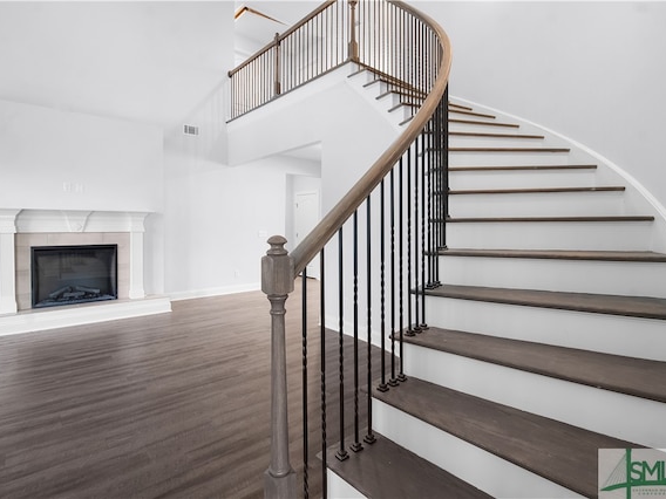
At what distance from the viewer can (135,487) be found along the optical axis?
1.69 m

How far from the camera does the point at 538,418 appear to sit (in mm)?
1345

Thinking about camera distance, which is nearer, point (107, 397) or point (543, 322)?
point (543, 322)

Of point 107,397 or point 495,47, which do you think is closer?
point 107,397

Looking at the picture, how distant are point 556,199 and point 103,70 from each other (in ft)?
19.7

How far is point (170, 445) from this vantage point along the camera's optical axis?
2.01 meters

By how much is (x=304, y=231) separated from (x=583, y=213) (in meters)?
6.74

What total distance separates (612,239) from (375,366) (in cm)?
188

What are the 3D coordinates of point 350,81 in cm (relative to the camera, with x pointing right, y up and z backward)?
(19, 184, -394)

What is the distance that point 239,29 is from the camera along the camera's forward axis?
7.73 meters

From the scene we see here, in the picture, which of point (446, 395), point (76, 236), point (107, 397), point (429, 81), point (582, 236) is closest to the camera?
point (446, 395)

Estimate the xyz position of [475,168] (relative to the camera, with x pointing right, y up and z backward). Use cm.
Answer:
(108, 62, -270)

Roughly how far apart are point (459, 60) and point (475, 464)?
4.86m

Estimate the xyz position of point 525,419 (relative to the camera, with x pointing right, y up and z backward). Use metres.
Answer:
(0.73, -0.64, -1.34)

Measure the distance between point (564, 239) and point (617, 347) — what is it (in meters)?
0.77

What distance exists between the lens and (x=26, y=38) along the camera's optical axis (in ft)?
15.4

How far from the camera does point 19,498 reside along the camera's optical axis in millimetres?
1653

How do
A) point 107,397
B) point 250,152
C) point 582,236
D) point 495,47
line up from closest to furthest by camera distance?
point 582,236 < point 107,397 < point 495,47 < point 250,152

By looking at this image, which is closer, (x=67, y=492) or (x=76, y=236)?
(x=67, y=492)

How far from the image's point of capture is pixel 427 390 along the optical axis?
159 centimetres

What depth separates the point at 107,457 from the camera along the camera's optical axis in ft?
6.31

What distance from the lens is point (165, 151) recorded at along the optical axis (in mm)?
5991

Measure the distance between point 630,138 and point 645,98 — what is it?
0.87 ft
